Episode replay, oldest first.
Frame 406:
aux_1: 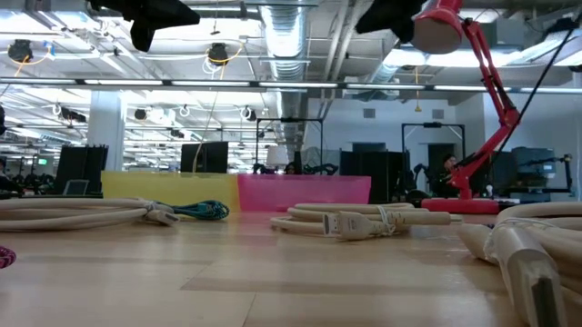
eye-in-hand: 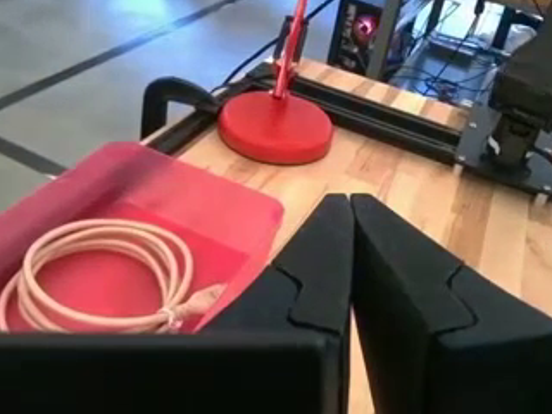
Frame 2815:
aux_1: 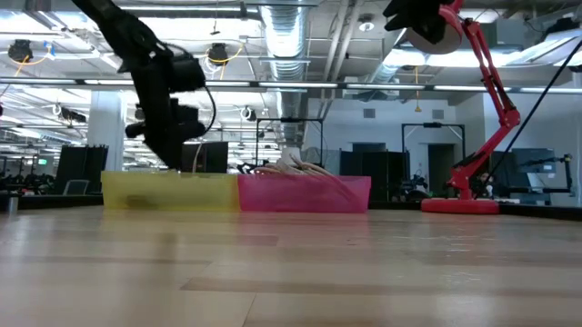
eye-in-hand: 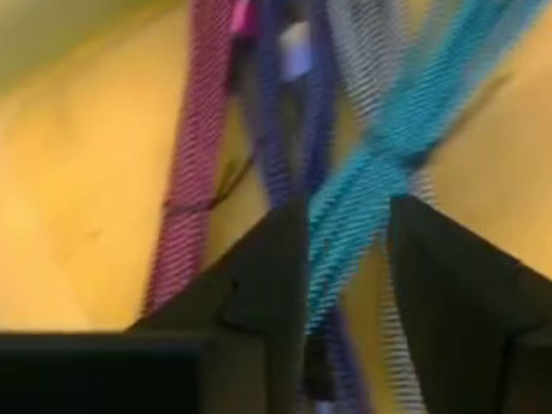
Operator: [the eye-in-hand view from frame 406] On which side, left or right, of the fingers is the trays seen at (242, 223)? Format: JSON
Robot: {"answer": "left"}
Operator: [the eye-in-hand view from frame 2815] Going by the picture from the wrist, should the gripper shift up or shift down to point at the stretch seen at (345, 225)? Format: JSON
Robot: {"answer": "down"}
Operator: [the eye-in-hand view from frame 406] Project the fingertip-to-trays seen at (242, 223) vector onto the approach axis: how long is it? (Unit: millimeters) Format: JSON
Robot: {"answer_mm": 364}
